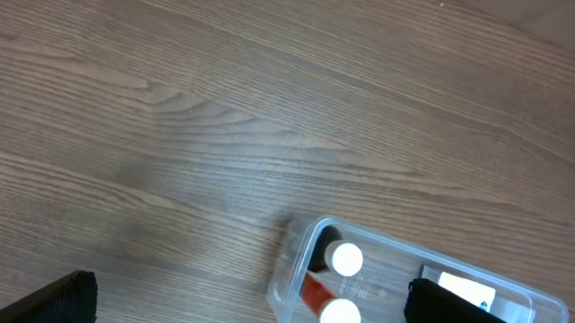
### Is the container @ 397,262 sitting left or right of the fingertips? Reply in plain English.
The side of the gripper that the container @ 397,262 is on is the right.

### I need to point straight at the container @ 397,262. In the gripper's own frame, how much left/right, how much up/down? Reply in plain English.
To center the container @ 397,262 on the tool axis, the gripper moves 19.4 cm right and 22.6 cm down.

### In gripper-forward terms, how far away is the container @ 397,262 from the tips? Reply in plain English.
The approach depth from the fingertips to the container @ 397,262 is about 27.1 cm.

